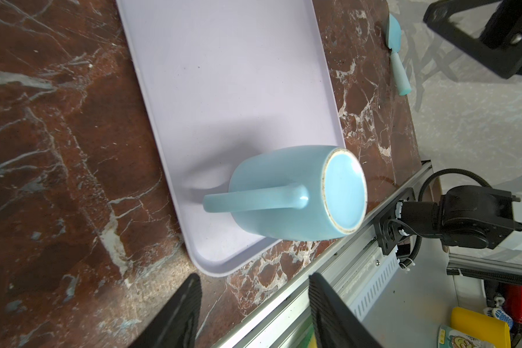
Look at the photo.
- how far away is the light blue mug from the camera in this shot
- Its depth is about 12.7 cm.
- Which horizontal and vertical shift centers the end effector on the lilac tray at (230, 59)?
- Correction is 2.5 cm to the left and 9.6 cm up.
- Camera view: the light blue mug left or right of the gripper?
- The answer is right.
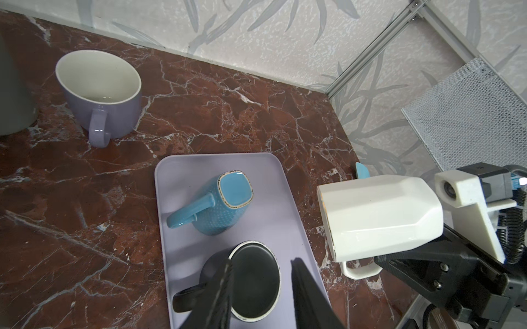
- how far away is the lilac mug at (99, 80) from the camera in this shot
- Its depth is about 28.9 cm.
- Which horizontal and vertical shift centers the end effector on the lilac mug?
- Correction is 25.1 cm to the left and 6.7 cm up.
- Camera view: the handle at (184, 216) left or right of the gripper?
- The answer is left.
